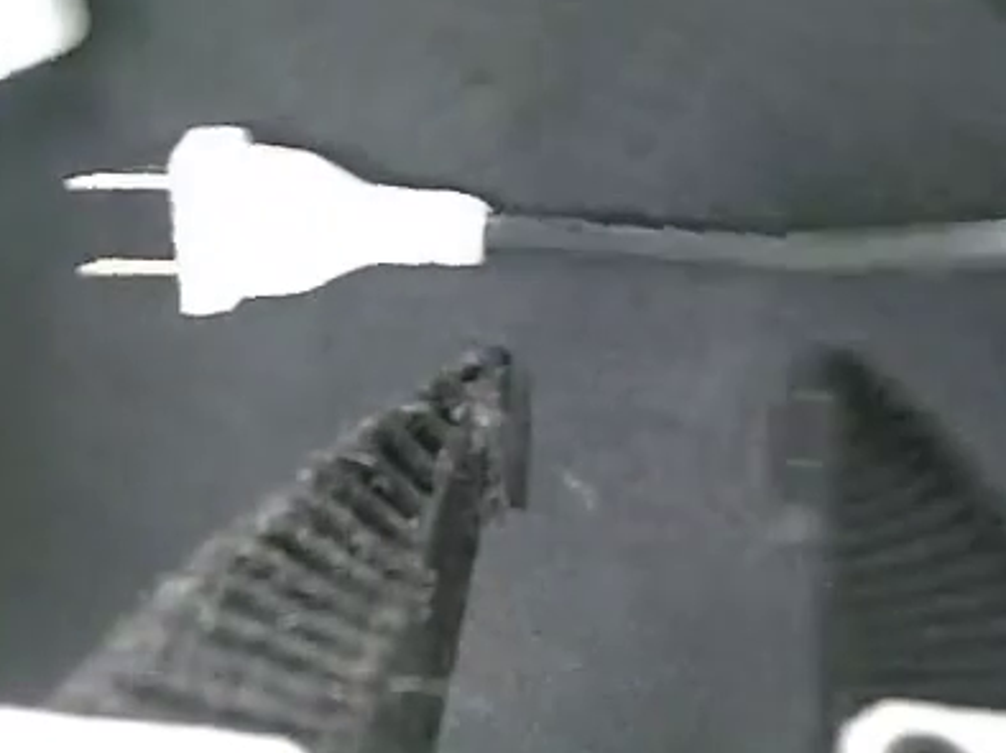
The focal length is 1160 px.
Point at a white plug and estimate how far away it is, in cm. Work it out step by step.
Position in the image: (269, 218)
Edges: (266, 146), (294, 291)
Size in pixels = √((294 - 266)² + (291 - 146)²) = 148 px
True size ≈ 2.2 cm
Distance = focal length · true size / size in pixels = 1160 · 2.2 / 148 = 17.2 cm
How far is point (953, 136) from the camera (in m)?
0.157
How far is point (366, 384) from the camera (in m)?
0.176
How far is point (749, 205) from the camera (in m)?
0.162
